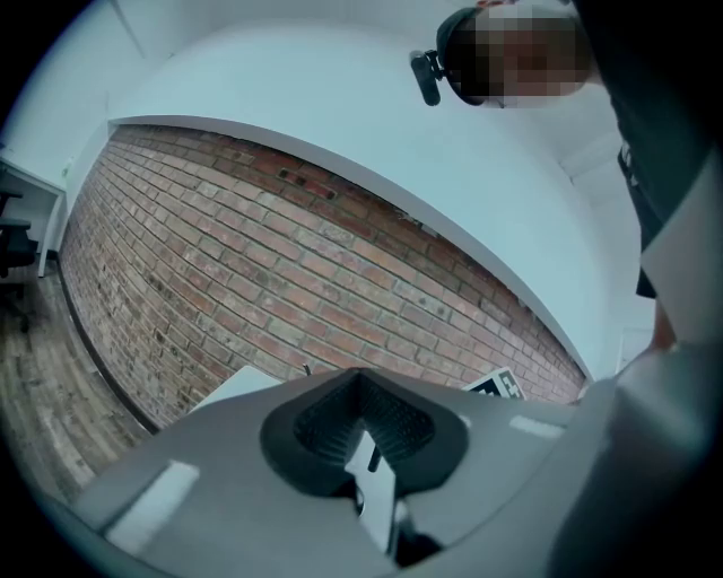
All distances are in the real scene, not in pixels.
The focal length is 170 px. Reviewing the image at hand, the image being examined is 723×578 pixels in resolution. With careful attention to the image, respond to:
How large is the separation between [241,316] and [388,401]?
21.54 inches

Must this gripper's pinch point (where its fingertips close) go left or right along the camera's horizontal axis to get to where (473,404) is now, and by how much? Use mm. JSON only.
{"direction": "right", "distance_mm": 39}

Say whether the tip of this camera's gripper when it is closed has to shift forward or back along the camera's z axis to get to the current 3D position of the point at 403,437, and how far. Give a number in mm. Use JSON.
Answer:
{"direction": "back", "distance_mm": 43}

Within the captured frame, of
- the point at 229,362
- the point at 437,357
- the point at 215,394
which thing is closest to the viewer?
the point at 215,394

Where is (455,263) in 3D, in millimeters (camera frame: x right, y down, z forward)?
(352, -94, 588)

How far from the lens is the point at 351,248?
0.529m

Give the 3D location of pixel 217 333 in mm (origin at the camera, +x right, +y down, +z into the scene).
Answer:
(-463, 145, 447)

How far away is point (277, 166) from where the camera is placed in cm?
49.8

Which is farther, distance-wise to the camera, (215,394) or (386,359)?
(386,359)

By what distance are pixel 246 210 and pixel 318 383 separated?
0.618 metres

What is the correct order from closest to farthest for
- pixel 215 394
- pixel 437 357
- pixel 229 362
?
1. pixel 215 394
2. pixel 229 362
3. pixel 437 357

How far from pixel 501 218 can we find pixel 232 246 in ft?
2.989

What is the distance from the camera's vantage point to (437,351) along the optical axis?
0.564 meters

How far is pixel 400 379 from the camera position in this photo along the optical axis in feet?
0.287

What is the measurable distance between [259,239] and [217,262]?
16.2cm

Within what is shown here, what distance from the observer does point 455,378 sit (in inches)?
22.59

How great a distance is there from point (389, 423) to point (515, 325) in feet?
3.004

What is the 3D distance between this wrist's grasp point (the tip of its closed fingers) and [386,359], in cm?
46.5

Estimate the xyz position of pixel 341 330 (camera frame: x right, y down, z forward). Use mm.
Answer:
(-60, 128, 513)

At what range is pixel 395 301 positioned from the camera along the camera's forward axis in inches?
21.47

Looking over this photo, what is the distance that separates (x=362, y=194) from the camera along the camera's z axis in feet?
1.777

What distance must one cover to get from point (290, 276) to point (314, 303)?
0.110m

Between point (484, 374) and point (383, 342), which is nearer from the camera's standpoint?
point (383, 342)

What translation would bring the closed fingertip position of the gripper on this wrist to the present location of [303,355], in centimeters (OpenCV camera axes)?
(-18.6, 15.1, 38.1)

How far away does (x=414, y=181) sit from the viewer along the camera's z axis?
42.3 cm

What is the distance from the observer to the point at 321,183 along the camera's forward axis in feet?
1.709

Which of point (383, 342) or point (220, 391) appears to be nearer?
point (220, 391)
